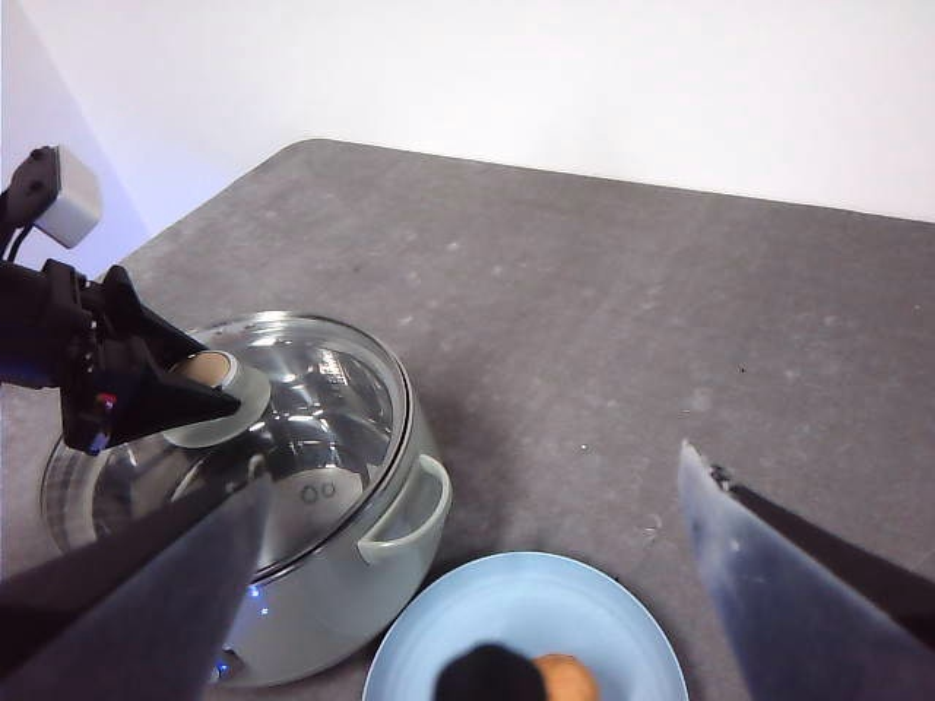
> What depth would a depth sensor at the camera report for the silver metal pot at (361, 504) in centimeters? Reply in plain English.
Relative to the camera, the silver metal pot at (361, 504) sits at a depth of 39.6 cm.
